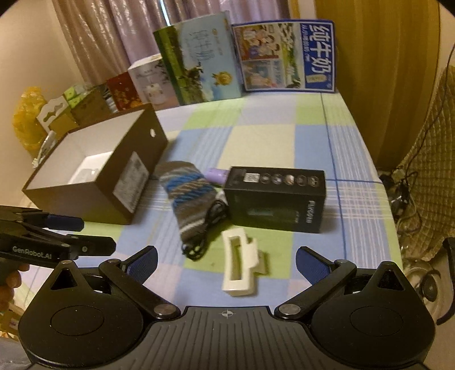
Is the claim 'the white clip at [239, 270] is nearer the camera than the blue-bordered poster' false? Answer: No
Were the photo printed and hung upside down on a wall, which of the blue-bordered poster or the white clip would be seen nearer the ceiling? Answer: The white clip
